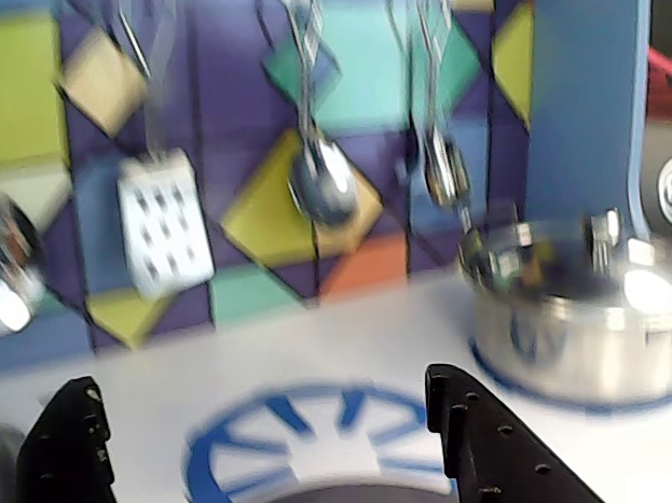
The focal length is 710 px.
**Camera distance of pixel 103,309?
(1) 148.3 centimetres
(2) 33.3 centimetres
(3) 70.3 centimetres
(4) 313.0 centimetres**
(2) 33.3 centimetres

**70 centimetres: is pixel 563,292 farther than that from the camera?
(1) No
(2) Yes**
(1) No

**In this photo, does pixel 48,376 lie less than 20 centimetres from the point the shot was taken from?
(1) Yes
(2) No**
(2) No

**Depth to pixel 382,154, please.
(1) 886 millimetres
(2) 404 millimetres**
(2) 404 millimetres

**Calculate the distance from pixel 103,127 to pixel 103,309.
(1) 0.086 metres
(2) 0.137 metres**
(1) 0.086 metres

